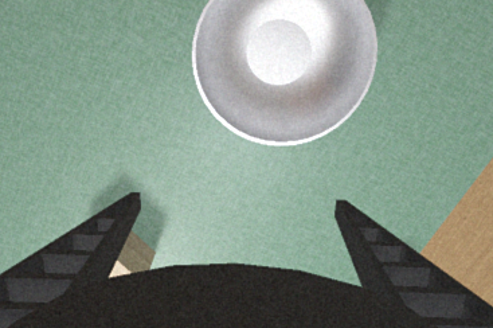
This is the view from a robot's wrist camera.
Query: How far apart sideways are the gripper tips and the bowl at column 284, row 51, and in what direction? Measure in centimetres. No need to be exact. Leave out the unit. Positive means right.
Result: 5
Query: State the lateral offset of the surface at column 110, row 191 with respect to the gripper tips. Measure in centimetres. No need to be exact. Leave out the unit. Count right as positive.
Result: -17
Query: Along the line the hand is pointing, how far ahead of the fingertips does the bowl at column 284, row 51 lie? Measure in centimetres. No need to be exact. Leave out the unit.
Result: 31
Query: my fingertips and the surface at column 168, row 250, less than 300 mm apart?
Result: no
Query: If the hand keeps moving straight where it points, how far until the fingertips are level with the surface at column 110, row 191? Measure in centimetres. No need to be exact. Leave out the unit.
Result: 31
